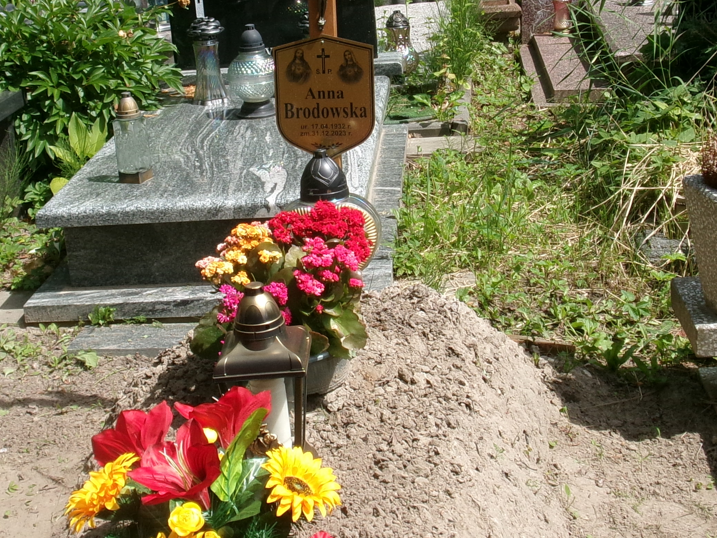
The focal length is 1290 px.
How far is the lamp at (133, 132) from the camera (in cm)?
397.3
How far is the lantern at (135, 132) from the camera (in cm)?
397.3
